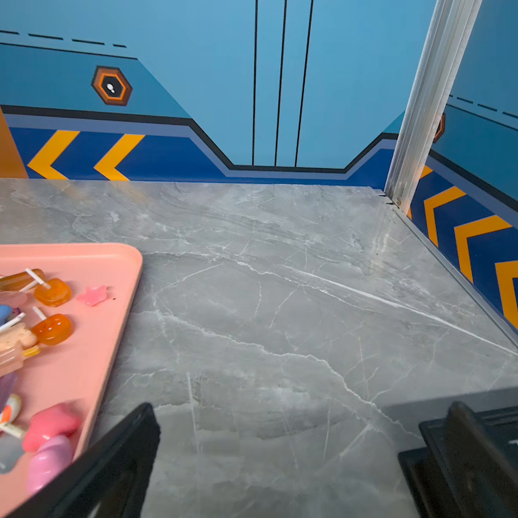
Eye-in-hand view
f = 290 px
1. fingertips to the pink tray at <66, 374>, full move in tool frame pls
left 15.6 cm, down 6.5 cm, forward 7.4 cm
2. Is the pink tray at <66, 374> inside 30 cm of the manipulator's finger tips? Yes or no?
yes
